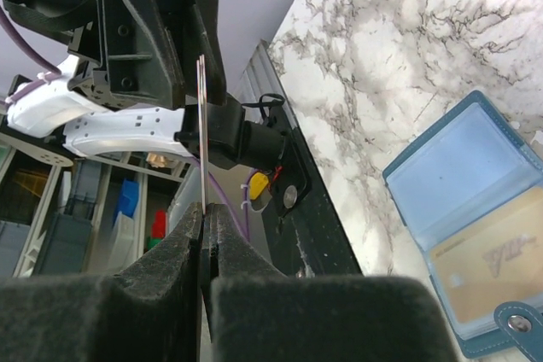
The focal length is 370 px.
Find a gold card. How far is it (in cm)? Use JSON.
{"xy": [513, 256], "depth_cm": 22.0}
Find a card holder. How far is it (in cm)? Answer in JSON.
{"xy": [493, 215], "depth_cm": 23.7}
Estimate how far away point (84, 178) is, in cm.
253.3
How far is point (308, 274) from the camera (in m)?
0.405
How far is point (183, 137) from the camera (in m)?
0.457
